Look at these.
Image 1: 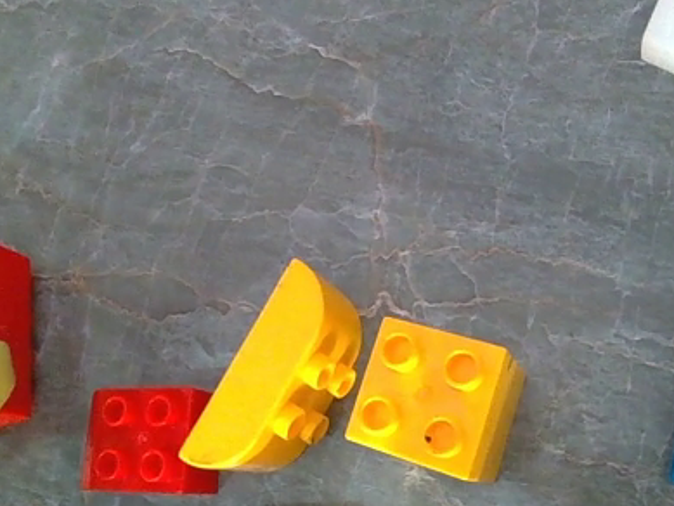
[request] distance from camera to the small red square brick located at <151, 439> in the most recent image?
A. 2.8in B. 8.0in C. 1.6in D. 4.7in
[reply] B
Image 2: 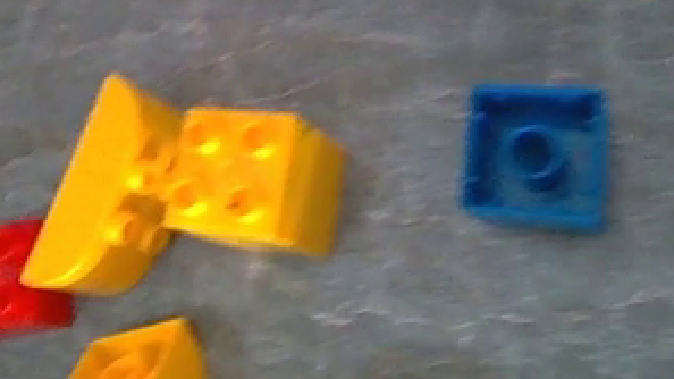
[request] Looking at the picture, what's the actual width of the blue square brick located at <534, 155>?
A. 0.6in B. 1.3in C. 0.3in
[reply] B
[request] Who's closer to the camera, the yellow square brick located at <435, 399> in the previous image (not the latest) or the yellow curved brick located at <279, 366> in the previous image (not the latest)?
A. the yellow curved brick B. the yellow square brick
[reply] B
